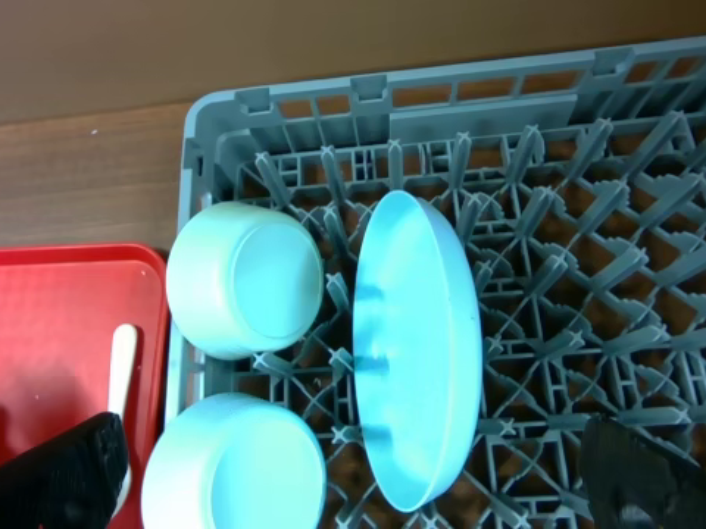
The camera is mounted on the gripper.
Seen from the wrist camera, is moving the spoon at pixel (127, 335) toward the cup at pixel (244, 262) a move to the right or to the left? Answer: Right
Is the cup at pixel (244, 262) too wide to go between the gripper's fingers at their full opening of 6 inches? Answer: No
